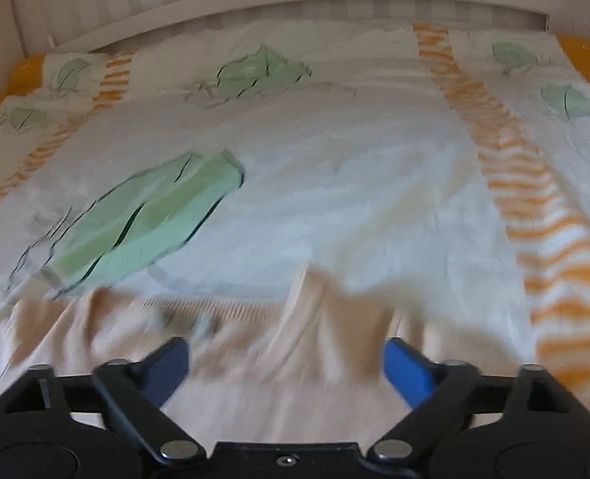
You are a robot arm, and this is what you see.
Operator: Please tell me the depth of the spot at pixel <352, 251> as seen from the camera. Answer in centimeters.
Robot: Approx. 27.3 cm.
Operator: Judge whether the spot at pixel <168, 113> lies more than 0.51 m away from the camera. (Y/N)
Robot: Y.
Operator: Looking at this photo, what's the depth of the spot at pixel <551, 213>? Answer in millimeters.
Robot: Approx. 276 mm.
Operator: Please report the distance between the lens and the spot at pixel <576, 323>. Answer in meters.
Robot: Approx. 0.184 m.
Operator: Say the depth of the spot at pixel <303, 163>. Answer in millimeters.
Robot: Approx. 393 mm.
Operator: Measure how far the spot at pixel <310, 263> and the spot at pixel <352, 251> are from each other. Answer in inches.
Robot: Approx. 1.3 in.
